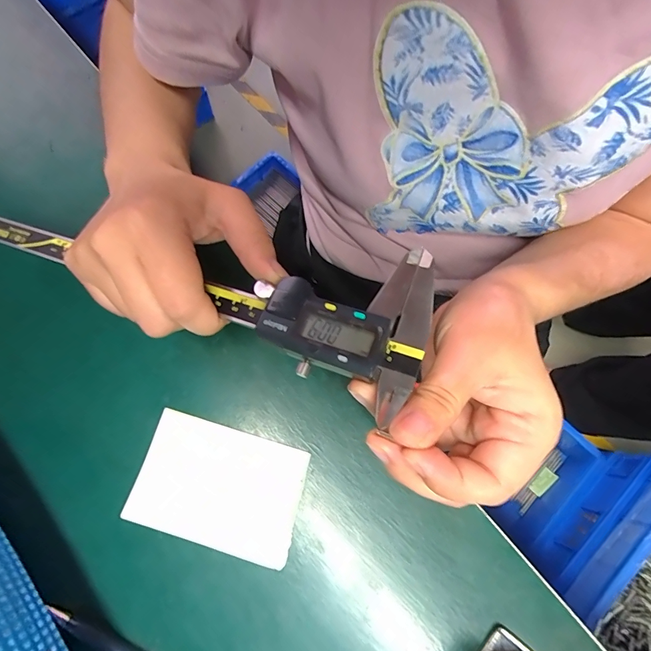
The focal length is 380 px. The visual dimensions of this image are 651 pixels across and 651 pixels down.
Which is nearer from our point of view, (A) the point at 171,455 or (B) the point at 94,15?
(A) the point at 171,455

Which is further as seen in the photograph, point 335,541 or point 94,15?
point 94,15

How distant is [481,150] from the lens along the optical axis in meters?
0.23

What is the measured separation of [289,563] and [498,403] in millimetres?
150

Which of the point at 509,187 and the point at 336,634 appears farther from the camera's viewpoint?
the point at 509,187

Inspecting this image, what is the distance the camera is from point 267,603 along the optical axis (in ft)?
0.69

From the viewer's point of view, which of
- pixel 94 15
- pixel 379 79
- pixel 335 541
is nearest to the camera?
pixel 379 79

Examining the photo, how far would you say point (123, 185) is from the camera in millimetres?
199

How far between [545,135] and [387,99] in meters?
0.08

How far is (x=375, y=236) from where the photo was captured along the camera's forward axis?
13.00 inches

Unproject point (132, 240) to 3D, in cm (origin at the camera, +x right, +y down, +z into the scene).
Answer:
(-8.4, -3.7, 16.4)

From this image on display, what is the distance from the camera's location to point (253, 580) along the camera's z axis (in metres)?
0.21

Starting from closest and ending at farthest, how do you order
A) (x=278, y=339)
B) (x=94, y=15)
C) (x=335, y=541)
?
(x=278, y=339) < (x=335, y=541) < (x=94, y=15)

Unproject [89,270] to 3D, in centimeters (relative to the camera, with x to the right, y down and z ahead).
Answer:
(-11.5, -2.6, 18.2)

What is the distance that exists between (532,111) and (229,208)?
15.9cm

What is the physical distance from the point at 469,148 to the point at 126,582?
1.043ft

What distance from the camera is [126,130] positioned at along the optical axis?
22.9 cm

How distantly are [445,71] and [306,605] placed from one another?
0.948 ft

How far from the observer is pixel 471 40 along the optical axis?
0.18 m

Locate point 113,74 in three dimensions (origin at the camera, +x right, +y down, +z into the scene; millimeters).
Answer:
(-150, -176, 266)

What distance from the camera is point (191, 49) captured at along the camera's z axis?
0.23 meters

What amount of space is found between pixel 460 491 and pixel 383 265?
0.24 meters

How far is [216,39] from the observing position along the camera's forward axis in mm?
223
